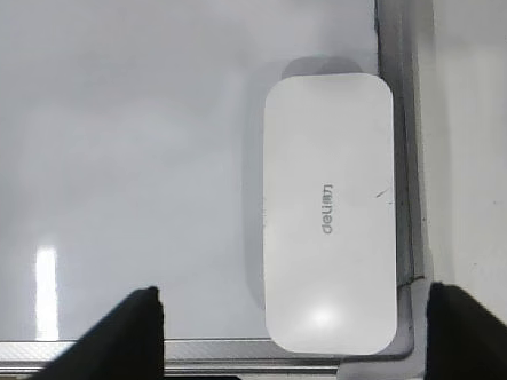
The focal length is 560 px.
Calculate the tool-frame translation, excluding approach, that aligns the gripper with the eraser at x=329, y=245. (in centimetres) You'd move 2 centimetres to the right and 5 centimetres down.
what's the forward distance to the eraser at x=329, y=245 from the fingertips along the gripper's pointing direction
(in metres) 0.13 metres or so.
